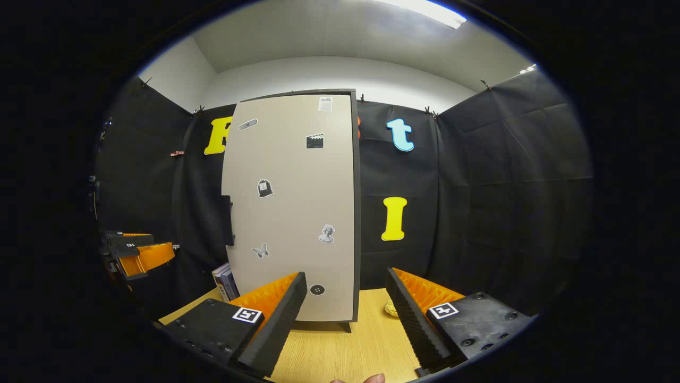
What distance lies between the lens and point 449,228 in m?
0.854

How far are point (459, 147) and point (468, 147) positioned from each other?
0.077m

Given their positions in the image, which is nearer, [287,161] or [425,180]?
[287,161]

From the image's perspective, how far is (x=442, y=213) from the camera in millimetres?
930

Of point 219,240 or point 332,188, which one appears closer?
point 332,188

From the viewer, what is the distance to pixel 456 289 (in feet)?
2.233

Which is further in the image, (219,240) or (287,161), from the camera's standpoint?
(219,240)

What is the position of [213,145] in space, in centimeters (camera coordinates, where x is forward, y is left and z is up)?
(79.2, 78.3, 35.0)

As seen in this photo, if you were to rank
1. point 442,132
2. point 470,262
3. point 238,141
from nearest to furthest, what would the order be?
point 238,141 → point 470,262 → point 442,132

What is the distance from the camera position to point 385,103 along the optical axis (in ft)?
3.168

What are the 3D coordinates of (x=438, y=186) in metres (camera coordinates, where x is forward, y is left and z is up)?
(0.972, -0.624, 0.067)

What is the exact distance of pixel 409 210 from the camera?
0.969m

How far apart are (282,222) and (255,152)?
0.187 metres

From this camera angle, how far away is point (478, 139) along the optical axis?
618mm

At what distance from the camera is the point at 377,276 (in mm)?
965

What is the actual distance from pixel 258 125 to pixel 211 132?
2.617 ft

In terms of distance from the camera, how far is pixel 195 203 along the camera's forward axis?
67.1cm

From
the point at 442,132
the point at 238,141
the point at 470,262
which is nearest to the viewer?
the point at 238,141

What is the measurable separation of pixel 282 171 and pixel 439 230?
1010mm

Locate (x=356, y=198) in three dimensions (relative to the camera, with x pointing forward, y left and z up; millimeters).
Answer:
(353, -33, -6)

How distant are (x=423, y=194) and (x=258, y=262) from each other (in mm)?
961

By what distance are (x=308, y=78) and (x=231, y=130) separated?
3.311 ft

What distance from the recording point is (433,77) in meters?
1.032
